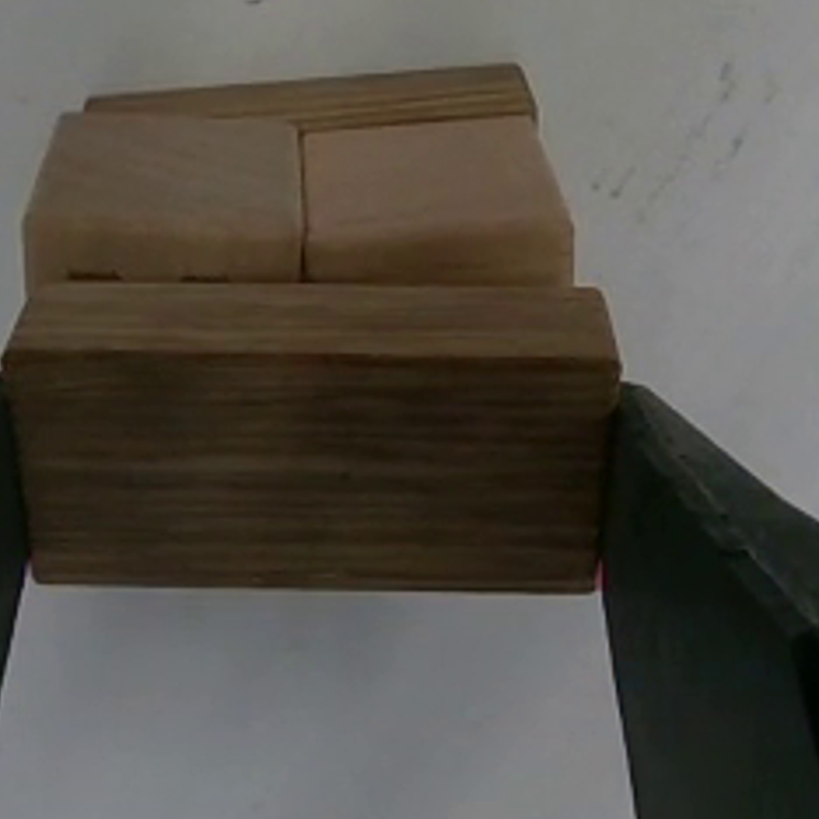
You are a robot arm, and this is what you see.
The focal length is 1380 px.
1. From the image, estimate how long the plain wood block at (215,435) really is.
I'd guess 0.057 m.
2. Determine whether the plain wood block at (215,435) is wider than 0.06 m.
no
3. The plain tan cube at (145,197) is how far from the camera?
The plain tan cube at (145,197) sits about 0.152 m away.
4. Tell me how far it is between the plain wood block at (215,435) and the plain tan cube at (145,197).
approx 0.031 m
